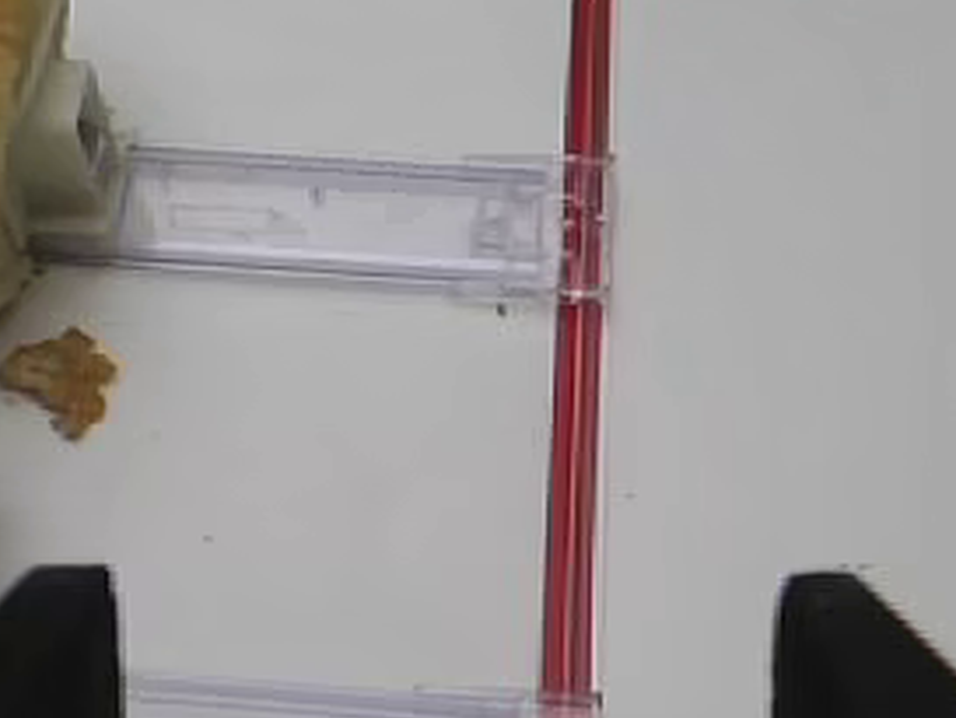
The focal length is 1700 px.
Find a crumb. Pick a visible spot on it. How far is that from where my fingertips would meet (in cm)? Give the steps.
Where the fingertips would meet: pixel (448, 703), depth ≈ 11.9 cm
Crumb: pixel (64, 373), depth ≈ 37.7 cm
Forward = object depth - fingertip depth = 37.7 - 11.9 = 25.8 cm
Right of the fingertips ≈ -8.5 cm
Down from the fingertips ≈ -0.2 cm
Distance = √(forward² + right² + down²) = √(25.8² + (-8.5)² + (-0.2)²) = 27.2 cm
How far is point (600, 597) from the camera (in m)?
0.349
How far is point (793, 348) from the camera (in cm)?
38.2
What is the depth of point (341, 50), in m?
0.430
